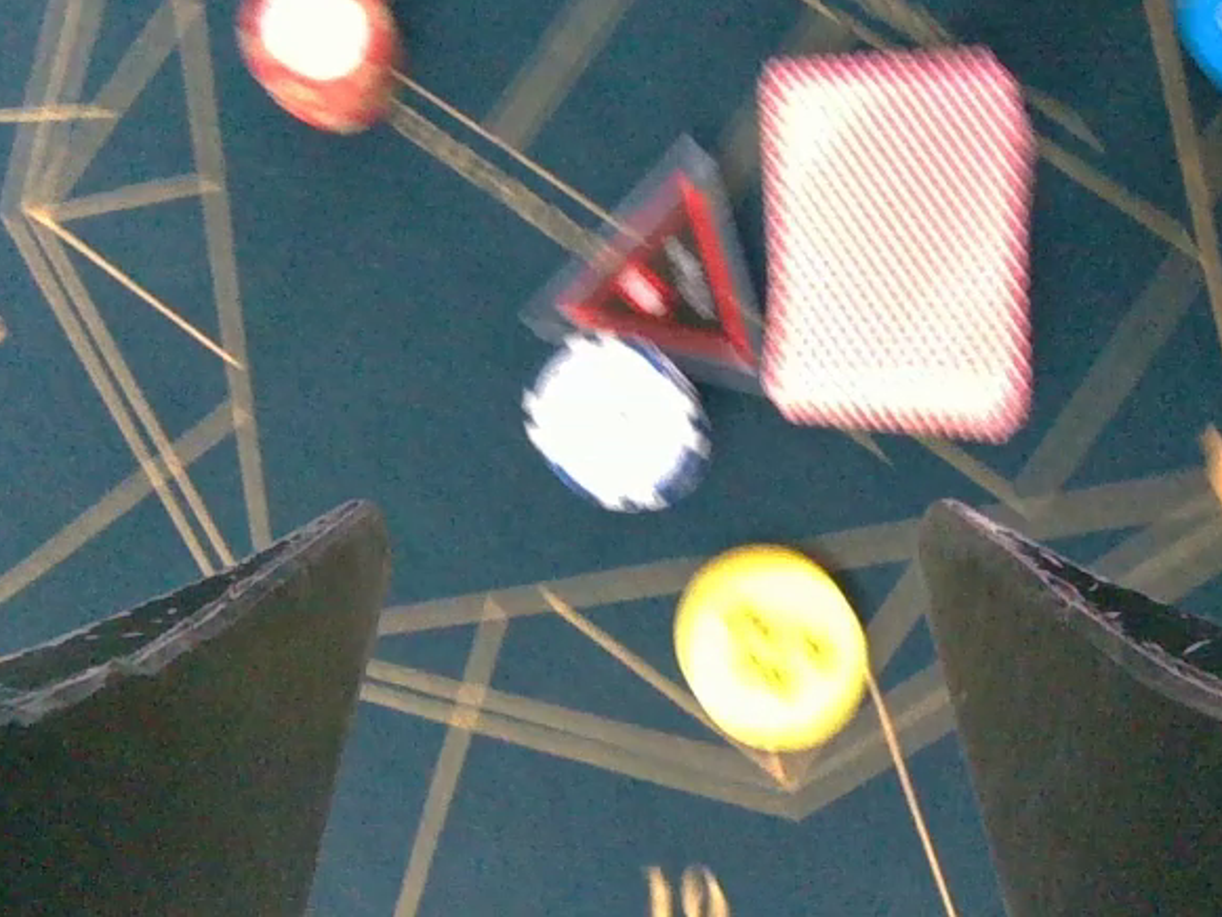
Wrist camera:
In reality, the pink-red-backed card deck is 69mm wide.
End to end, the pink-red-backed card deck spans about 104mm.
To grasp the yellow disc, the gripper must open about 50mm.
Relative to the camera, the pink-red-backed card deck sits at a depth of 247mm.
